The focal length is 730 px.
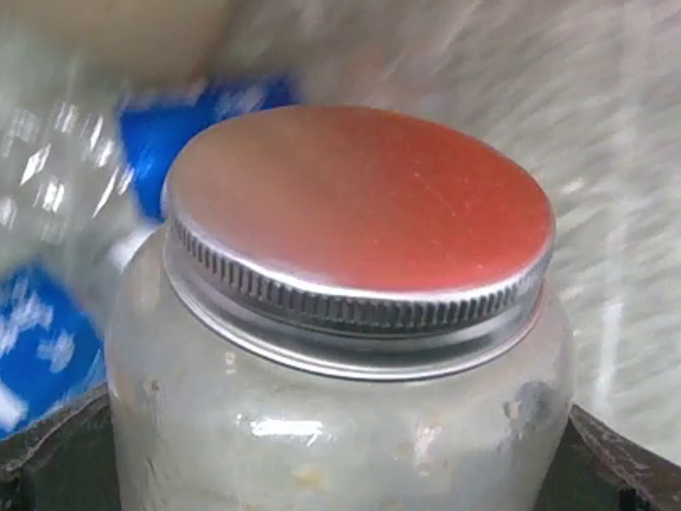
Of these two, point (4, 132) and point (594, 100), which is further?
point (594, 100)

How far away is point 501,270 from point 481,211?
0.043 ft

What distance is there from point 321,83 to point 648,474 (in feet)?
1.029

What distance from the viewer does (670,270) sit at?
0.401 m

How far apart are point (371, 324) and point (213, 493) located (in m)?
0.032

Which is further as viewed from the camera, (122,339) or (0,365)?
(0,365)

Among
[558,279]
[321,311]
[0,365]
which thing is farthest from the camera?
[558,279]

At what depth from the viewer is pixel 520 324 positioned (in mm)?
89

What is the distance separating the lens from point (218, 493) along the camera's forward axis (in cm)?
9.1

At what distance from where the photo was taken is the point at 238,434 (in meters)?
0.086

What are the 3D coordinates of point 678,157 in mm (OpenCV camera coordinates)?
(192, -55, 409)

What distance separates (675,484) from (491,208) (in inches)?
1.64

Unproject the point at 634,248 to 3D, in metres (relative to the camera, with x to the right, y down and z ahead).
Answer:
(0.164, -0.004, 0.399)

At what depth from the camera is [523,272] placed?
3.35 inches

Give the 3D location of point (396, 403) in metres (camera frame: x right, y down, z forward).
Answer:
(0.007, 0.018, 0.085)

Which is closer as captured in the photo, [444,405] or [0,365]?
[444,405]

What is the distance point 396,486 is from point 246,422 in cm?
2.0

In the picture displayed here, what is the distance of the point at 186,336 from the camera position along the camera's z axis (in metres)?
0.090

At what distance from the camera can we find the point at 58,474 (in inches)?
3.86

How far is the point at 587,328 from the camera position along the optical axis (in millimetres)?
389

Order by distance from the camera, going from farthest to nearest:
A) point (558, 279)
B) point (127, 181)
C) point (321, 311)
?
point (558, 279), point (127, 181), point (321, 311)

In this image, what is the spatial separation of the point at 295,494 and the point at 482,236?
0.039 meters

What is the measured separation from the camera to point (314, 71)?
1.239ft
